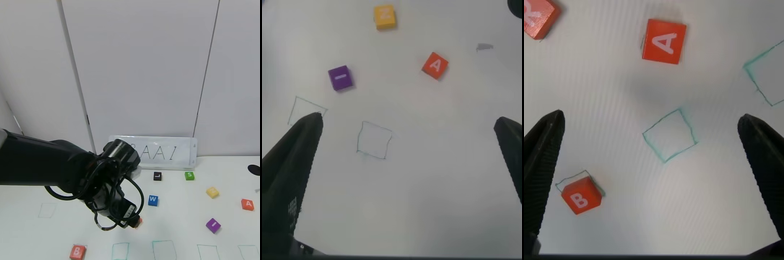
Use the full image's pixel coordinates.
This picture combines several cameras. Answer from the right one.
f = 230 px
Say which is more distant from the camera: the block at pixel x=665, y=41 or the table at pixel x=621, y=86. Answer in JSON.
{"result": "table"}

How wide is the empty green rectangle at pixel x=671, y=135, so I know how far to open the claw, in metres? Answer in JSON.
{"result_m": 0.043}

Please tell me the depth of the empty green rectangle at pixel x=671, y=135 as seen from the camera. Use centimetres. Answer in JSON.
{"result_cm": 22.4}

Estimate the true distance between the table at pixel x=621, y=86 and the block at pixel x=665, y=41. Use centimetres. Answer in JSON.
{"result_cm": 5.4}

